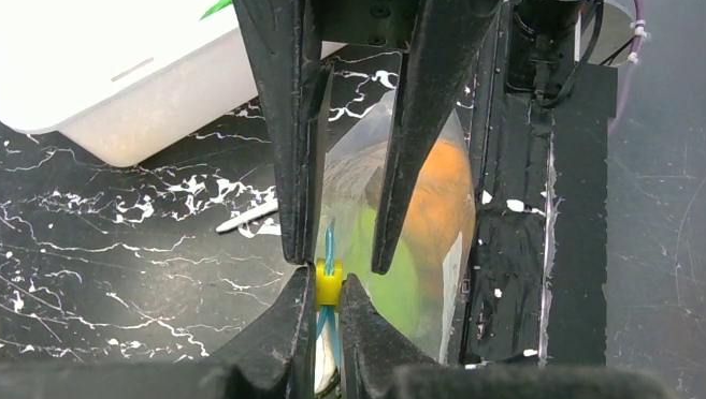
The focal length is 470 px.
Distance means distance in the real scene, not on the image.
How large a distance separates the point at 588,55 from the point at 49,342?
612mm

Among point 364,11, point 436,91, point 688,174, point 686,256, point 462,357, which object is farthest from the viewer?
point 688,174

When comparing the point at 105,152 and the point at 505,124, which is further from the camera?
the point at 505,124

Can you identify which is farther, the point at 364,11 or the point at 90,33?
the point at 90,33

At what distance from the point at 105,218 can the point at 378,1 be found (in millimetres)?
423

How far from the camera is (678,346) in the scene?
1.321 feet

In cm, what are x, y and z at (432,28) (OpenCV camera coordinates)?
(1.7, -3.8, 10.5)

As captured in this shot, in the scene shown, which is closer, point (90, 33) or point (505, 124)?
point (505, 124)

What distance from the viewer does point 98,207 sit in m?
0.469

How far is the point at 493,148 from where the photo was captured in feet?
1.590

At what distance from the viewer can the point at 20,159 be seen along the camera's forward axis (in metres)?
0.495

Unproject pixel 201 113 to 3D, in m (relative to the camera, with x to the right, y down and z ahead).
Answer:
(-0.153, -0.087, 0.469)

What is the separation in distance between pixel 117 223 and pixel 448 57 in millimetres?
442

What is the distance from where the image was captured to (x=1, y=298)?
1.422 ft

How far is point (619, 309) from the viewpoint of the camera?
416mm

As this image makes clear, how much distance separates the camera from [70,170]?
487 millimetres

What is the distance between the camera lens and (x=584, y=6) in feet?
1.786

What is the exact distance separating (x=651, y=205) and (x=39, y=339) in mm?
598

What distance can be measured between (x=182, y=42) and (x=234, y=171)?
14.9 centimetres

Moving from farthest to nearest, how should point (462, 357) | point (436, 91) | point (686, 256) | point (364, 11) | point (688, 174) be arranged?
point (688, 174)
point (686, 256)
point (462, 357)
point (364, 11)
point (436, 91)

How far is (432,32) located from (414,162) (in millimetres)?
32

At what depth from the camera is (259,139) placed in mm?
494

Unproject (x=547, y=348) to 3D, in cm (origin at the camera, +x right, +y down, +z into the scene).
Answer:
(16.9, 12.9, 40.1)
